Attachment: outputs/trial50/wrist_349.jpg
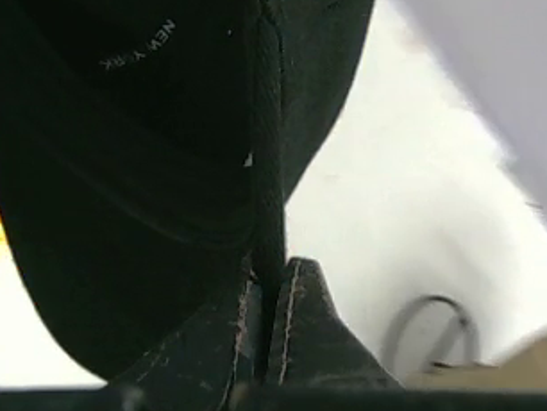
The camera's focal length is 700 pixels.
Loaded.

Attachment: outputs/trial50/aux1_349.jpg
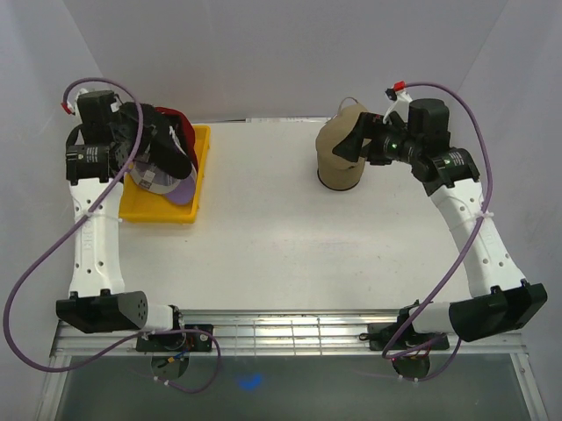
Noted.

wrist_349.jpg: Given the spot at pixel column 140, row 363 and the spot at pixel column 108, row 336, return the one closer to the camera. spot at pixel column 140, row 363
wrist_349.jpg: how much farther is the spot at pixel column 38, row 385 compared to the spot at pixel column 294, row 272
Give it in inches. 13.9
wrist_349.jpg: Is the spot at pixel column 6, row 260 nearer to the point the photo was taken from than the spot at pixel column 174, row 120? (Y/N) N
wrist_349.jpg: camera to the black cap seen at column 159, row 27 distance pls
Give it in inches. 8.0
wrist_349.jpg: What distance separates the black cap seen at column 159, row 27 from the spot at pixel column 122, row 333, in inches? 3.6
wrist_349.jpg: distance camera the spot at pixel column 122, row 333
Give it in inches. 8.4
